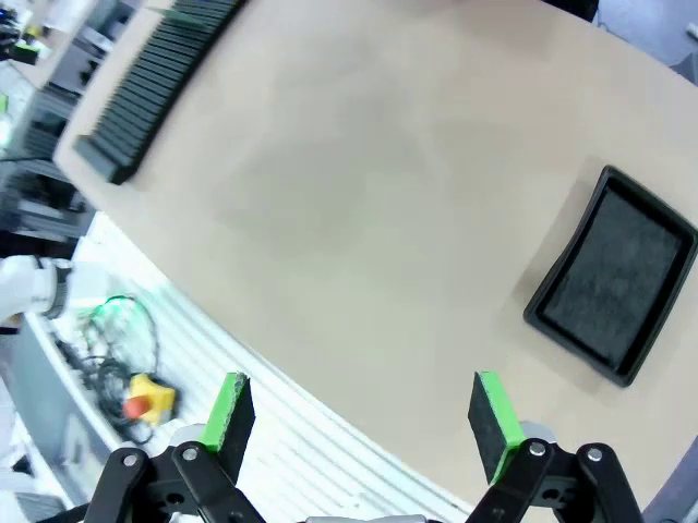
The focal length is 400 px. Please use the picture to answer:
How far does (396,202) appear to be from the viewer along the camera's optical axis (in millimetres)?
431

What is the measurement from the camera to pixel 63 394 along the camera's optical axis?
72.4 centimetres

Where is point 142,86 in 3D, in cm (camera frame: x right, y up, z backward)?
(-36.0, 31.5, -56.1)

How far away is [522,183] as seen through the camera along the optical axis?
389 mm

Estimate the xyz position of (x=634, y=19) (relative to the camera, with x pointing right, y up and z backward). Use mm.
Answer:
(1216, 1070, -1099)

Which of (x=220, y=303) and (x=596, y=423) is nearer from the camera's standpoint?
(x=596, y=423)

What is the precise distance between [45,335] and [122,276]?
1.026ft

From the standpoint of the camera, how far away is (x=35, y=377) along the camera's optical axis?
77.3 centimetres

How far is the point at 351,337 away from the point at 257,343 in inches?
4.79

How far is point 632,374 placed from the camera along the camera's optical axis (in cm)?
30.8

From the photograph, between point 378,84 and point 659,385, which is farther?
point 378,84

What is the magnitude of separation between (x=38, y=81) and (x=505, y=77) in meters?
1.681

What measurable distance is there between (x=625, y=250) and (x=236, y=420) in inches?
15.68

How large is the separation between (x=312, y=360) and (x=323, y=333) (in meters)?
0.034

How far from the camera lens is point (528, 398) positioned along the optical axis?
367 mm

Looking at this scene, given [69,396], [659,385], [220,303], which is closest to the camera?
[659,385]

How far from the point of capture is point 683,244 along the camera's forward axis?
0.311 metres

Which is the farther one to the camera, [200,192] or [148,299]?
[148,299]

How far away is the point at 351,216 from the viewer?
44.6cm

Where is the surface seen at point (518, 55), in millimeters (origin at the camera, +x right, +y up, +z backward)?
(205, 261, -399)

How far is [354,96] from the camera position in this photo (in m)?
0.459

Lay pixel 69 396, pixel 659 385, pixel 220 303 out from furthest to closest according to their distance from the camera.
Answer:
pixel 69 396, pixel 220 303, pixel 659 385

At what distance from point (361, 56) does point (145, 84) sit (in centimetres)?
38.1
